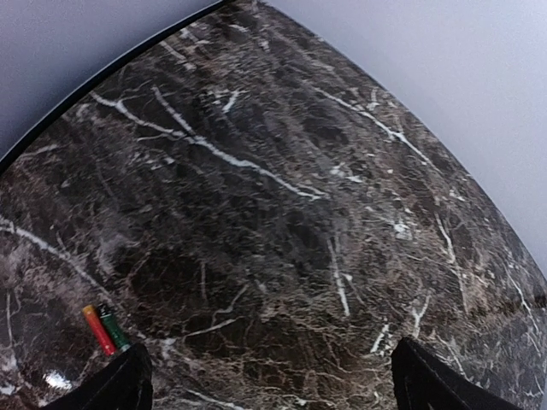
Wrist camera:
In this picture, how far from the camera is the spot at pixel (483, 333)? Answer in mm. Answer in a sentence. In this image, the depth of the spot at pixel (483, 333) is roughly 358 millimeters.
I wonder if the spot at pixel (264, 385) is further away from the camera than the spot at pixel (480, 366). nope
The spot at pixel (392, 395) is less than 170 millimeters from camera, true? nope
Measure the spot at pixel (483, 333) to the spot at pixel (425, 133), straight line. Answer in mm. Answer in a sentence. distance from the spot at pixel (483, 333) to the spot at pixel (425, 133) is roughly 361 millimeters
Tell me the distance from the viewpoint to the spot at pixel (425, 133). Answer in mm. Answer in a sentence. The spot at pixel (425, 133) sits 461 millimeters from the camera.
